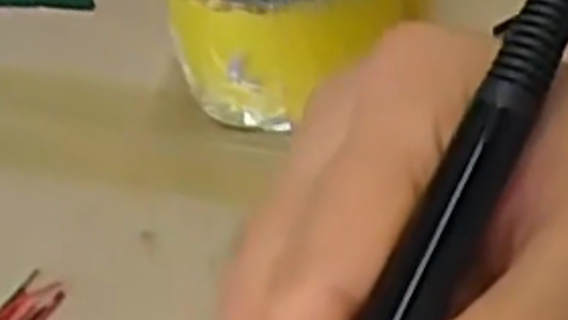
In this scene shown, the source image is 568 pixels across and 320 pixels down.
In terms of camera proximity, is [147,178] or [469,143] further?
[147,178]

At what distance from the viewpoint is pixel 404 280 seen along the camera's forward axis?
0.206 meters

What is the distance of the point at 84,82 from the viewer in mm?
394

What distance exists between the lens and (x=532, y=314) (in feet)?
0.637

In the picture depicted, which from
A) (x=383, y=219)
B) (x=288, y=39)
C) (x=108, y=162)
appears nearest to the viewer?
(x=383, y=219)

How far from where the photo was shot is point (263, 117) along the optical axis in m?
0.361

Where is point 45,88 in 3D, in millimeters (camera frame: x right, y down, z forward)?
(-81, -24, 396)

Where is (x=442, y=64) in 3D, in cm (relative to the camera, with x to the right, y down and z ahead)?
(3.0, -1.8, 21.5)

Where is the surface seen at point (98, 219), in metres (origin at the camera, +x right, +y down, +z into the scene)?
(-0.057, 0.018, 0.355)

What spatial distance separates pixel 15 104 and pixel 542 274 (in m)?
0.241

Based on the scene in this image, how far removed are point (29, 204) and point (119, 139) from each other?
3.5 cm

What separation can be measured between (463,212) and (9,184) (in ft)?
0.677

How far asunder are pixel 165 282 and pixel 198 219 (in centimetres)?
2.4

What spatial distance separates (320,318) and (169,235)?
0.146 metres

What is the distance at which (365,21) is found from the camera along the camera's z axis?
13.19 inches

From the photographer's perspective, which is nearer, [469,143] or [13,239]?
[469,143]

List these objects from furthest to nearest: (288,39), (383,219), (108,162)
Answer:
(108,162) → (288,39) → (383,219)

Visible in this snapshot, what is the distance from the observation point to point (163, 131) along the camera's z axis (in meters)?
0.373

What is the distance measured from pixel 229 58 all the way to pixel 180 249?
61 millimetres

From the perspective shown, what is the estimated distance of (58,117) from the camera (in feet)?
1.272

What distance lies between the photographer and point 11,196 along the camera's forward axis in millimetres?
371

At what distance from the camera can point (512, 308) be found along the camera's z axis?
0.637 ft
